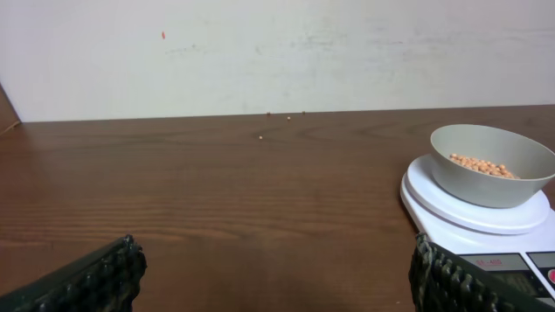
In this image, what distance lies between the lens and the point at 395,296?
0.253 meters

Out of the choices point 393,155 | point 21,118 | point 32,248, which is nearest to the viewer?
point 32,248

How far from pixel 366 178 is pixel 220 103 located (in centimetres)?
34.9

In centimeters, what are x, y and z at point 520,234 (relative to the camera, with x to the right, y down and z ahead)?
(24.1, 7.8, 27.7)

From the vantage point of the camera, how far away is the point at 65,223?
347 millimetres

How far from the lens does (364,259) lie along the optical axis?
288 mm

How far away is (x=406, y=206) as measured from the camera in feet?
1.099

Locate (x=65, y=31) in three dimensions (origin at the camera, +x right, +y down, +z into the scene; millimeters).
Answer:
(-396, -233, 528)

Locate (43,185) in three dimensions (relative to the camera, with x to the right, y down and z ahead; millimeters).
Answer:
(-346, 44, 417)

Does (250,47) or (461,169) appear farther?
(250,47)

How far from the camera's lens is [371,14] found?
52.0 cm

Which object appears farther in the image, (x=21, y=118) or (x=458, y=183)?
(x=21, y=118)

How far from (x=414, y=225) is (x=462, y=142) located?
12.7 cm

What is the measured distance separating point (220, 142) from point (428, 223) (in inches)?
13.96

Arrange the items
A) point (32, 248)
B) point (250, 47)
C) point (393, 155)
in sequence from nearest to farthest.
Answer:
point (32, 248) < point (393, 155) < point (250, 47)

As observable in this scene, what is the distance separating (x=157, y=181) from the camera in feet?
1.366

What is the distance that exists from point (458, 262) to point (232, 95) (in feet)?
1.839

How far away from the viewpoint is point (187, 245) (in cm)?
31.2

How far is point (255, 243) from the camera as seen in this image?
311 millimetres

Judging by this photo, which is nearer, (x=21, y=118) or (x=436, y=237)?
(x=436, y=237)

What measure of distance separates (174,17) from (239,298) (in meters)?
0.489

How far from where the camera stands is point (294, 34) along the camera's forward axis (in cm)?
53.6

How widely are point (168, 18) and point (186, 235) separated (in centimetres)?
40.6
